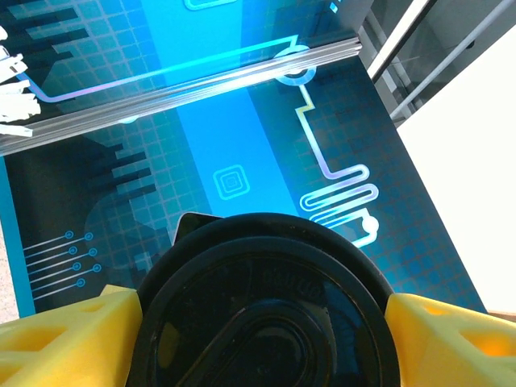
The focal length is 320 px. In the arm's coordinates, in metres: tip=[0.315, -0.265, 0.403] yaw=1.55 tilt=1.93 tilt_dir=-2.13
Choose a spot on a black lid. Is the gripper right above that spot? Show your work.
Black lid: pixel (259, 308)
Where the gripper would land: (262, 308)
Gap right in the picture: about 0.002 m
Gap up in the picture: about -0.010 m
Picture right, in the arm's axes = (cos(yaw), sin(yaw)) = (cos(1.55), sin(1.55)) = (0.021, 1.000)
Picture up, in the arm's axes = (-sin(yaw), cos(yaw)) = (-1.000, 0.021)
Move = gap right * picture right + gap up * picture up = 0.002 * (0.021, 1.000) + (-0.010) * (-1.000, 0.021) = (0.010, 0.002) m
New position = tip + move = (0.315, -0.265) + (0.010, 0.002) = (0.325, -0.263) m
Length of the move = sqrt(0.010^2 + 0.002^2) = 0.010 m
Lined up (within 0.02 m)? 0.010 < 0.02, so yes
